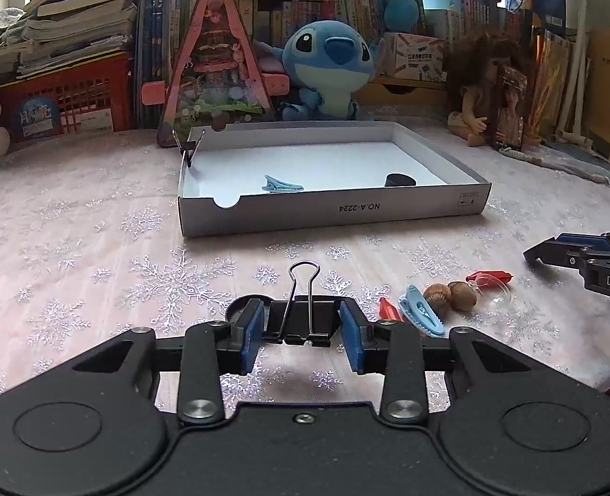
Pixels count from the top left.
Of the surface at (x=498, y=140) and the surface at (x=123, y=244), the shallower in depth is the surface at (x=123, y=244).
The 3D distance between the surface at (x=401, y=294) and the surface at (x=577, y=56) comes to 90 cm.
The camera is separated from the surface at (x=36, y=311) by 18 cm.
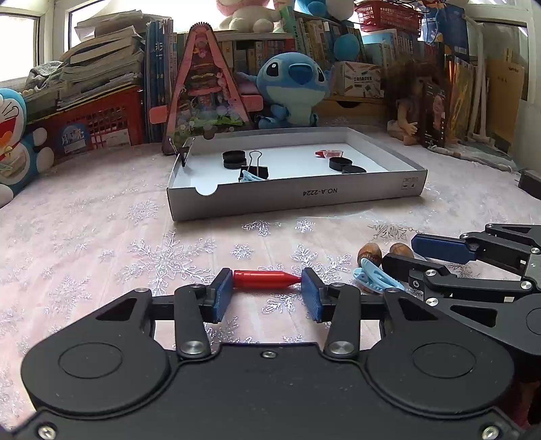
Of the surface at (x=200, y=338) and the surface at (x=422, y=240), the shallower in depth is the surface at (x=200, y=338).
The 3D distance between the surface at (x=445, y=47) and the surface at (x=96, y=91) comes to 100 cm.
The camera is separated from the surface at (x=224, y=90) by 43 cm.
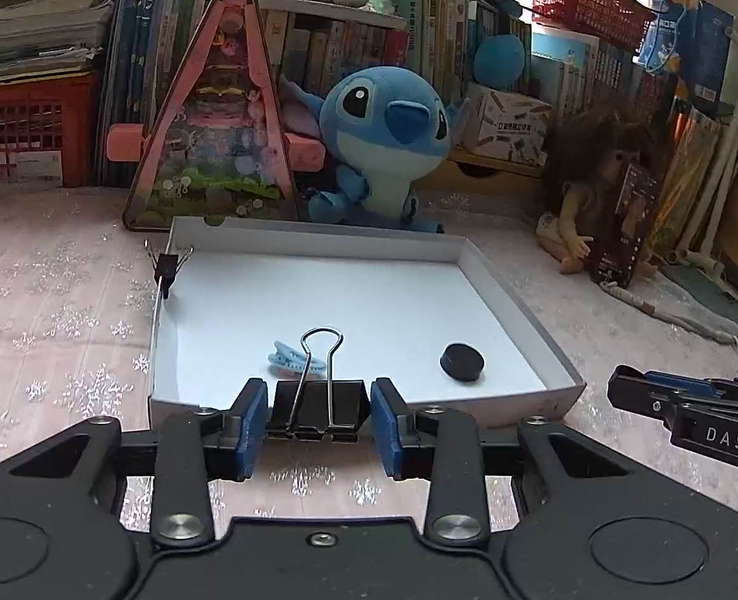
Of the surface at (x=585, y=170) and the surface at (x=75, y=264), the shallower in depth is the surface at (x=75, y=264).
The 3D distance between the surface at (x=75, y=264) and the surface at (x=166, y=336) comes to 14 cm.
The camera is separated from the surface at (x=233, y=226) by 41 cm.
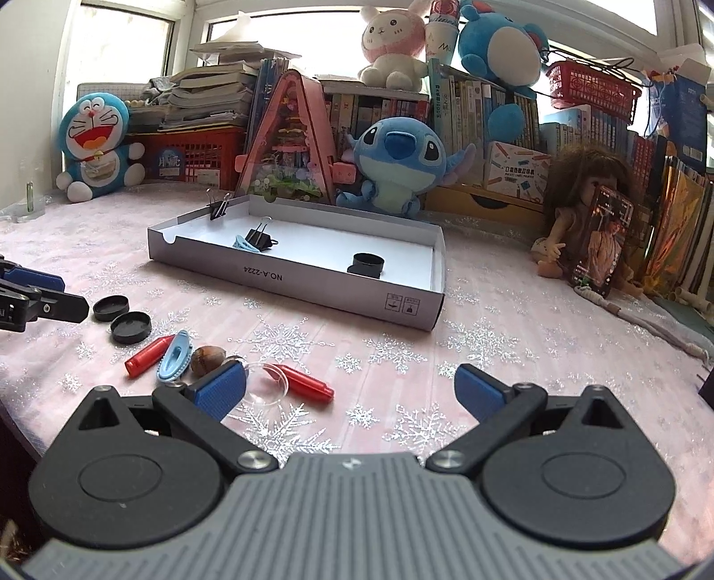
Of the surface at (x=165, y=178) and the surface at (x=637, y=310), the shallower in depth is the surface at (x=637, y=310).
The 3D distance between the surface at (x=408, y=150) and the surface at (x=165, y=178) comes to 55 cm.
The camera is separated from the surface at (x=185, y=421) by 7 cm.
